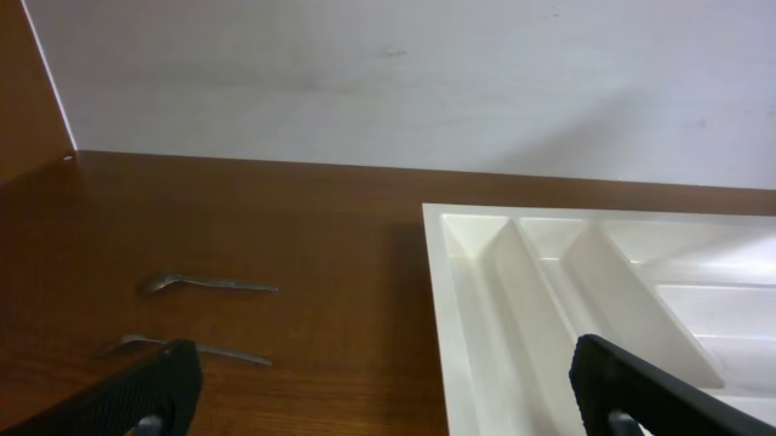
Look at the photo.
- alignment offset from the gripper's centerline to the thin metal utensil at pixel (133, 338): left by 20 cm / down by 15 cm
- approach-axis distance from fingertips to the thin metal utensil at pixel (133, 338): 17 cm
